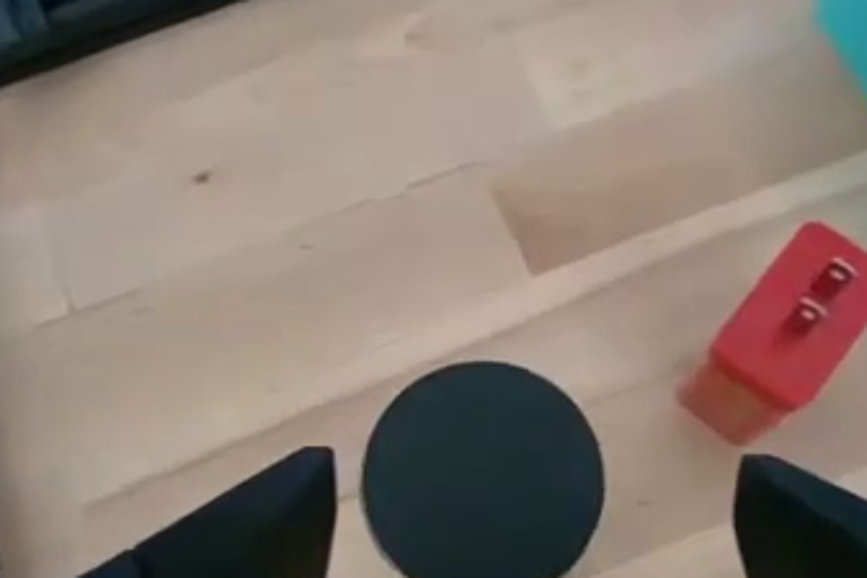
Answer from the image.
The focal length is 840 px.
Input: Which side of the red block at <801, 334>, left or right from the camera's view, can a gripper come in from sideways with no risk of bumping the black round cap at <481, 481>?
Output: Right
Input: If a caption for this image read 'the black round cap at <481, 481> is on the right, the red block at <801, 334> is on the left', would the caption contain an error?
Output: Yes
